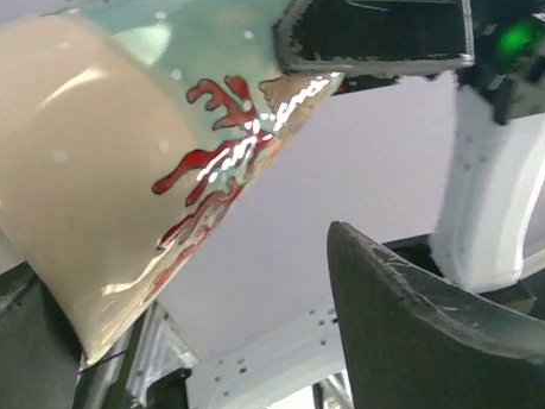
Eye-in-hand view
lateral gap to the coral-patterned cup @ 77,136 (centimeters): left: 2.8
